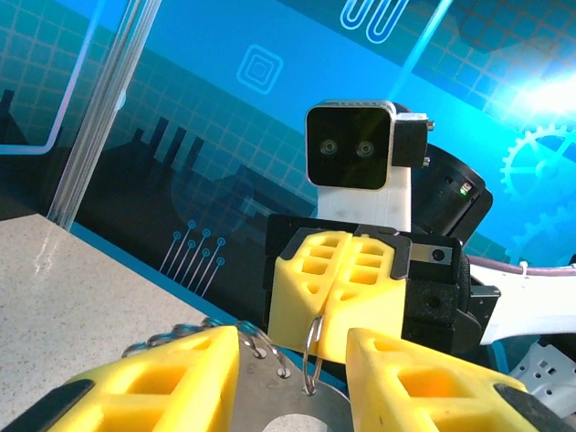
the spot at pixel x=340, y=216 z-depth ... 20 centimetres
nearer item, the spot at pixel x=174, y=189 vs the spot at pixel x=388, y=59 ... the spot at pixel x=388, y=59
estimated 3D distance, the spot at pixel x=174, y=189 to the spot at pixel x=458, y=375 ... 74 centimetres
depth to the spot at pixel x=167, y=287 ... 76 centimetres
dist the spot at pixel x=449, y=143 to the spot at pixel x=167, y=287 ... 63 centimetres
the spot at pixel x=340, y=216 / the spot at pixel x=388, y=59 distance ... 55 centimetres
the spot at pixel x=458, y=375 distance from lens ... 7 centimetres
